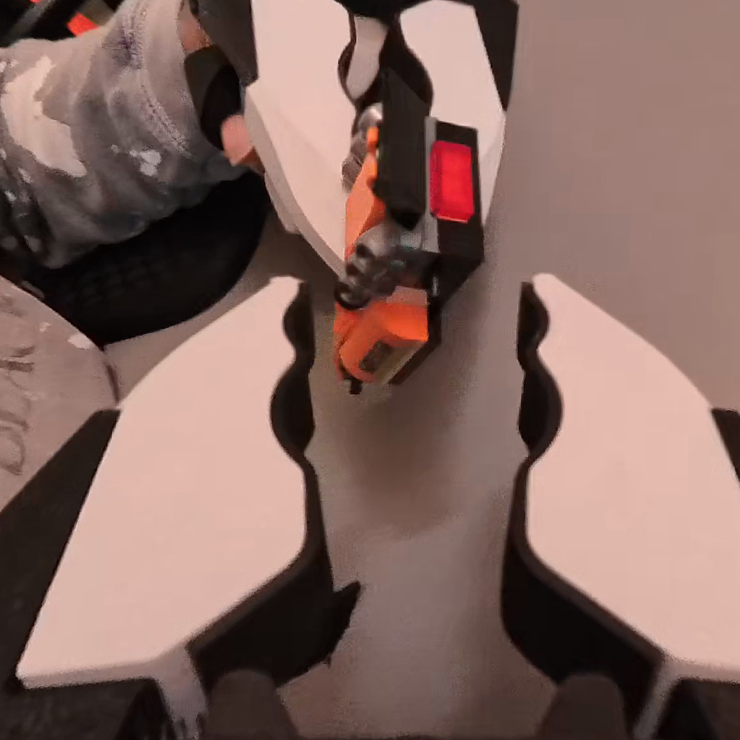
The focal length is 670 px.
Given 6 inches, is the spot at pixel (102, 636) nearer the camera than that? Write 1 for yes and 0 for no.
Answer: 1
Please tell me whether the spot at pixel (736, 283) or the spot at pixel (339, 70) is farther from the camera.
Answer: The spot at pixel (736, 283).
Tell me the distance between the camera and the spot at pixel (604, 584). Roughly is fine.
Answer: Roughly 3 inches.
What's the camera's distance to the spot at pixel (63, 178)? Roughly is fine.
Answer: Roughly 14 inches.
What distance is there between the spot at pixel (604, 584) and the spot at pixel (736, 283)? Roughly is fine.
Answer: Roughly 7 inches.
Distance of the spot at pixel (63, 178) relative to the spot at pixel (102, 636)? Roughly is fine.
Answer: Roughly 14 inches.
